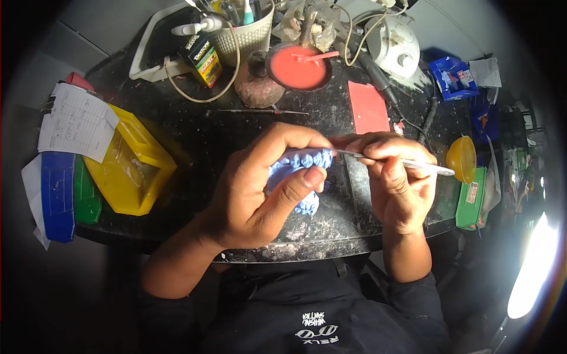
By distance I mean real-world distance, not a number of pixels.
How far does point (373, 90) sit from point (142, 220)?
485 millimetres

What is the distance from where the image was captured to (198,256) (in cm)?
17.8

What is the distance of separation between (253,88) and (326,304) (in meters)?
0.356

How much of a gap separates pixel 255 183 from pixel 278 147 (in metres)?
0.030

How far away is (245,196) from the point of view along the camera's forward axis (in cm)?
12.7

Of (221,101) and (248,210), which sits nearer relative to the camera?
(248,210)

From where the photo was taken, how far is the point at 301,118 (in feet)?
0.889

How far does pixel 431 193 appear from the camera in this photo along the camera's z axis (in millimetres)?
133

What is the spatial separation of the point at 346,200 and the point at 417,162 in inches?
6.82

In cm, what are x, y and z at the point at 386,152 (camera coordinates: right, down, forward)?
(7.5, -2.4, 11.2)

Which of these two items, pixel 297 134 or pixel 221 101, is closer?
pixel 297 134

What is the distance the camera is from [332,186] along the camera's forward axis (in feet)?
0.924

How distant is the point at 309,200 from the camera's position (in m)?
0.163

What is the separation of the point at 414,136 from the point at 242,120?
0.333 metres

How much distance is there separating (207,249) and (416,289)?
1.218 ft

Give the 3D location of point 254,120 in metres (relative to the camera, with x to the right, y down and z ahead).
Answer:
(-0.041, -0.103, 0.266)

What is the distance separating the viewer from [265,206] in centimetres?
14.2

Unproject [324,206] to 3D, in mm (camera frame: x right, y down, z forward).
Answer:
(70, 32, 284)

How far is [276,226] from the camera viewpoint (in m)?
0.141

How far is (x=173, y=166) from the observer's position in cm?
23.6
